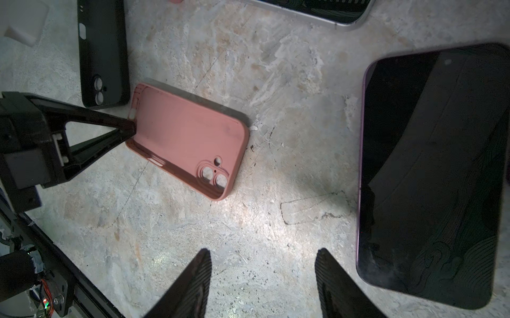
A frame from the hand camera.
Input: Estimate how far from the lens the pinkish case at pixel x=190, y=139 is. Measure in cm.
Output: 18.7 centimetres
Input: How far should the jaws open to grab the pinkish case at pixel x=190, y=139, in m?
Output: 0.076 metres
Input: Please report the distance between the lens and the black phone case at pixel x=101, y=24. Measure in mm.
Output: 225 millimetres
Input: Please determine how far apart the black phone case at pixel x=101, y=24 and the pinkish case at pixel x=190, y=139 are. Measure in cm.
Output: 19.2 centimetres
